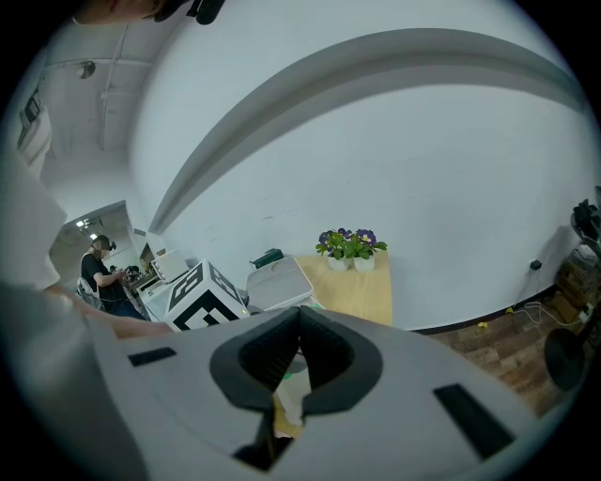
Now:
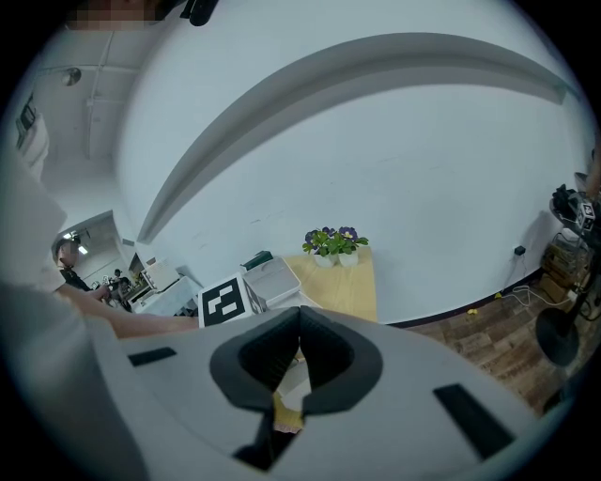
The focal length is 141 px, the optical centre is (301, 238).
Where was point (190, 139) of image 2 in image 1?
[203, 131]
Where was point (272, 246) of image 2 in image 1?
[283, 245]
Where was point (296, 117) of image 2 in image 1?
[314, 111]
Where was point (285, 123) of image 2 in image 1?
[302, 117]
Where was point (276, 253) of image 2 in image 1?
[287, 252]
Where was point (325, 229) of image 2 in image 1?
[341, 231]
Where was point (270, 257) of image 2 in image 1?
[281, 256]
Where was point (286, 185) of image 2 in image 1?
[302, 182]
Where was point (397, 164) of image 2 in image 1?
[420, 166]
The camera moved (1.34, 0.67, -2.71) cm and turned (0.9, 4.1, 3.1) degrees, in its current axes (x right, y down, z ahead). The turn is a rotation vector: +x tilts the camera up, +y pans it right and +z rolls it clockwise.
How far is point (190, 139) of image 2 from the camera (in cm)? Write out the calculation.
In image 1: (203, 131)
Lens distortion: too large to triangulate
Depth ≈ 49.4 cm
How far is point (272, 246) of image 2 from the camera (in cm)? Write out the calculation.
In image 1: (283, 245)
Lens distortion: small
With the camera's turn undone = (283, 245) rotated by (-0.9, -4.1, -3.1) degrees = (273, 249)
Parallax in y = 249 − 246 = 3 px, too small to triangulate
Depth ≈ 78.9 cm
